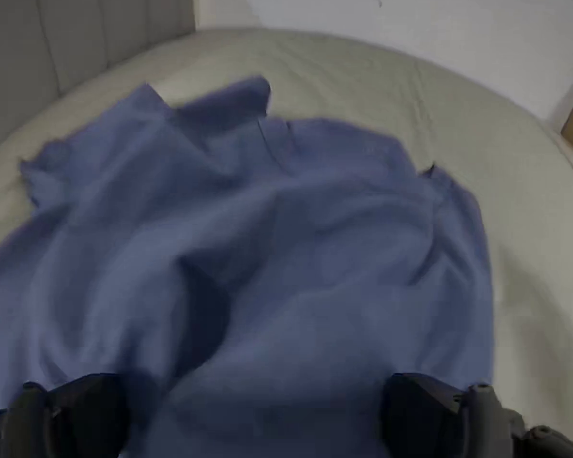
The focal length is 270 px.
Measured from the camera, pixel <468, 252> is eighteen centimetres away.
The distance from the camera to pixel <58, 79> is thirty-two centimetres.
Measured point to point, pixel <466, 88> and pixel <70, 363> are seventy-four centimetres apart.
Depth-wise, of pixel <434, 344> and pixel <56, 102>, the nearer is pixel <434, 344>.
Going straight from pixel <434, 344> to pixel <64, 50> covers sixty-four centimetres.
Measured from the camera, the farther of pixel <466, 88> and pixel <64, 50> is pixel <466, 88>.
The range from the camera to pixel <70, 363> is ten centimetres.
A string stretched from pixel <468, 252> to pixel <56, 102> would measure fifty centimetres.
